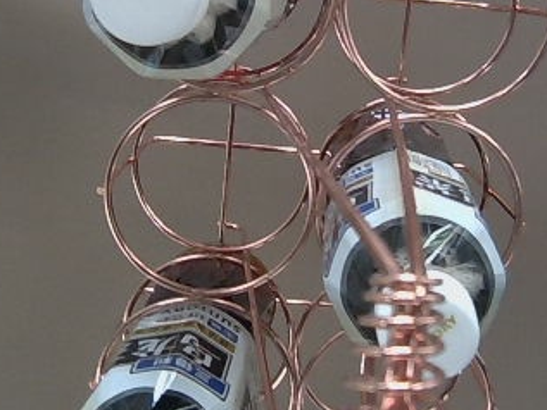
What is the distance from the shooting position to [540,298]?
0.619m

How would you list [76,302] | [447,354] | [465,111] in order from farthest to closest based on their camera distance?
[76,302]
[465,111]
[447,354]

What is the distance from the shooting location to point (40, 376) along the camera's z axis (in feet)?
2.095

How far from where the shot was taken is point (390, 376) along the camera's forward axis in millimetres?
260

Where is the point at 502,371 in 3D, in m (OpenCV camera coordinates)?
(0.180, 0.130, 0.629)

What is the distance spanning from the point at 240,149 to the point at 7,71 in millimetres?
182

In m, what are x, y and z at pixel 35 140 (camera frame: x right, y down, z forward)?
(-0.179, -0.049, 0.610)

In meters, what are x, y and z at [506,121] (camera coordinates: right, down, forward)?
(0.176, -0.063, 0.598)

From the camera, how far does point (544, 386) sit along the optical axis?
63.0 cm

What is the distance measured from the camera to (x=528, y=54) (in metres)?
0.590

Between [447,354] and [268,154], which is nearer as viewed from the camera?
[447,354]

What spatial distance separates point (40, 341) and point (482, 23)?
0.416 meters

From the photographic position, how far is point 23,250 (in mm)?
623

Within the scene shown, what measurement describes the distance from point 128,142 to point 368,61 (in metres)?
0.190

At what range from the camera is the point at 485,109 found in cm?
59.8

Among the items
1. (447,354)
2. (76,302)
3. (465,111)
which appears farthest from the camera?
(76,302)

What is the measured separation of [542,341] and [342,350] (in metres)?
0.156

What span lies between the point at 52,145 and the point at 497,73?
13.35 inches

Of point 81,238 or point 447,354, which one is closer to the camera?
point 447,354

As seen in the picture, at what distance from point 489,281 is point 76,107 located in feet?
1.307

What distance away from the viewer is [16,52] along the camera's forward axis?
60.0 centimetres

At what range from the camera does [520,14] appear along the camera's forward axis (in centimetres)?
58.6

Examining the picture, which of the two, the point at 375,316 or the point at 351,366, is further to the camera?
the point at 351,366
